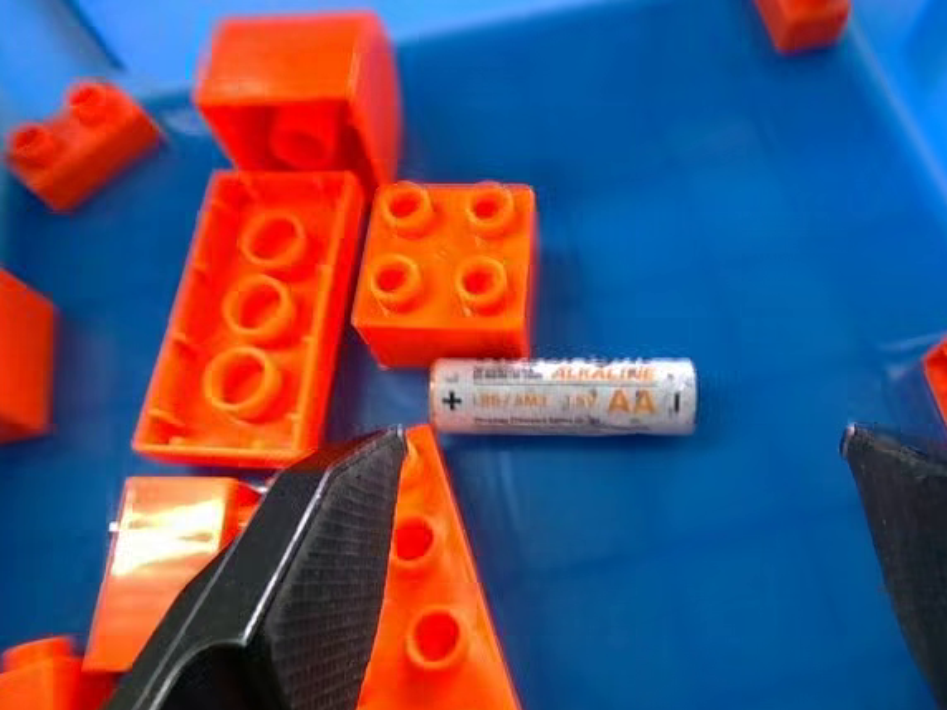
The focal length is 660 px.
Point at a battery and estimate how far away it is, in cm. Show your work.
Position in the image: (563, 398)
Endpoints: (429, 397), (696, 397)
Size in pixels = 696 - 429 = 267 px
Physical size: about 4.9 cm
Depth = focal length * physical size / size in pixels = 660 * 4.9 / 267 = 12.1 cm
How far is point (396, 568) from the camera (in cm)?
10.7
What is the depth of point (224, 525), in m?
0.11
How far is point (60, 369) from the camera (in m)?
0.14
